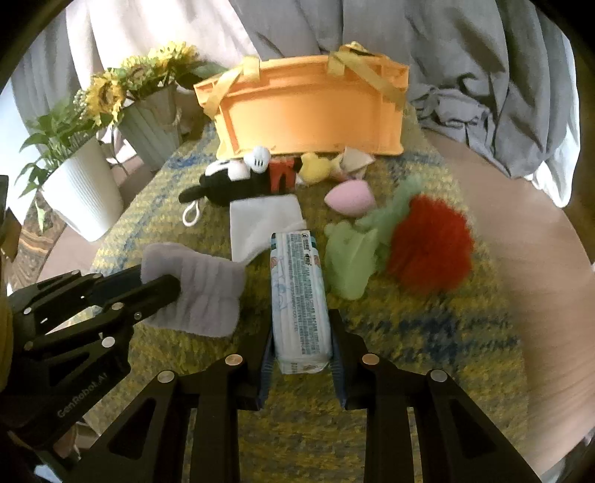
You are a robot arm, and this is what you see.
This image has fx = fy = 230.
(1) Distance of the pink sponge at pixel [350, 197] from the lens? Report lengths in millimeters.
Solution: 213 millimeters
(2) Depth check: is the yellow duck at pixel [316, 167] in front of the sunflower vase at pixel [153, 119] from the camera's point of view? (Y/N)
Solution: Y
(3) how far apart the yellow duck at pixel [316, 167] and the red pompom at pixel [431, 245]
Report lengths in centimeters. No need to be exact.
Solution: 15 centimeters
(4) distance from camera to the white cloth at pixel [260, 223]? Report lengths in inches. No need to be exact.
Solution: 9 inches
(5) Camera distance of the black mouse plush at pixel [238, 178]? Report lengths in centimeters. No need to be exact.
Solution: 23 centimeters
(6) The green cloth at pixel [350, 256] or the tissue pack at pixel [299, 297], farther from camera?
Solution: The green cloth
